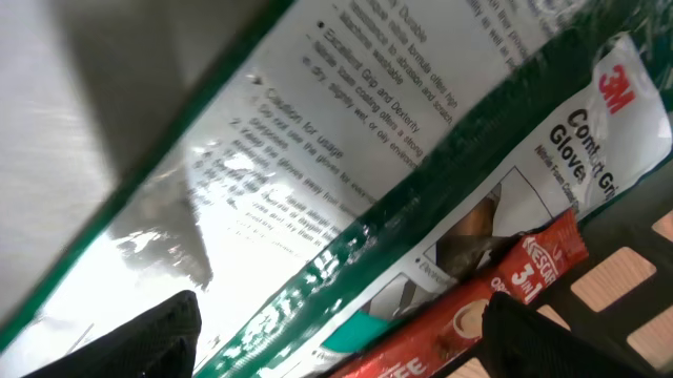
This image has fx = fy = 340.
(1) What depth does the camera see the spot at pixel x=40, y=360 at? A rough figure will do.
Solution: 12 cm
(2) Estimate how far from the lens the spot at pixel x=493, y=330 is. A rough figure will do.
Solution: 9 cm
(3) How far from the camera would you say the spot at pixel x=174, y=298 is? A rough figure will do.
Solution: 9 cm
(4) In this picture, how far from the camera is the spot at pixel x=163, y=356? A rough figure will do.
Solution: 8 cm
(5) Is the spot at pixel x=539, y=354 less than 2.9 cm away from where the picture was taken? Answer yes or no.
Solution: No
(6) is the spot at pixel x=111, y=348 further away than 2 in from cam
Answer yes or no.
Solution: Yes
